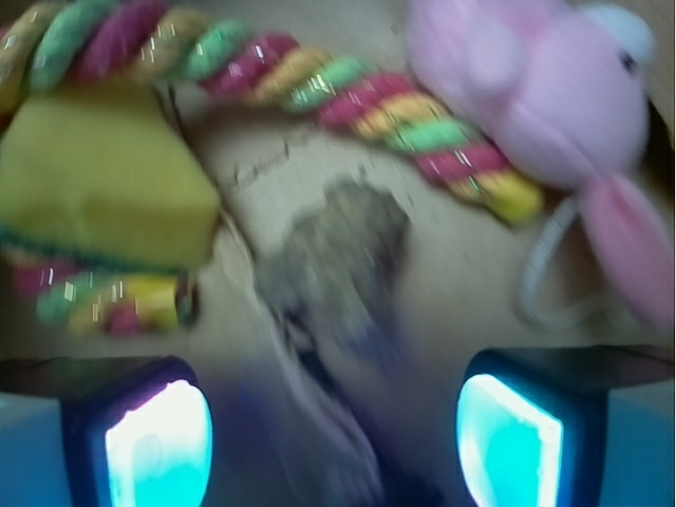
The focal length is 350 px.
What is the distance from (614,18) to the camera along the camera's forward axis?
0.075 metres

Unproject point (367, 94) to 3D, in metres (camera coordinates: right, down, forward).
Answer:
(0.013, -0.047, 0.100)

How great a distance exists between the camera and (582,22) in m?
0.076

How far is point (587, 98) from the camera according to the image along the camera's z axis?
3.01 inches

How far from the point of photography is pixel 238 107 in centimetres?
11.5

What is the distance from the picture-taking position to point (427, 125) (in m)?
0.097

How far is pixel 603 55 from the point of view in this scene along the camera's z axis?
7.5 centimetres

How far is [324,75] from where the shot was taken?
0.329ft

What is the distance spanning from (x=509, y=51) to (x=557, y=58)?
1.1 cm

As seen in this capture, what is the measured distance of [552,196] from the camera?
9.3 cm

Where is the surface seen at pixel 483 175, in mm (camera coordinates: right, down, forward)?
(44, -22, 93)
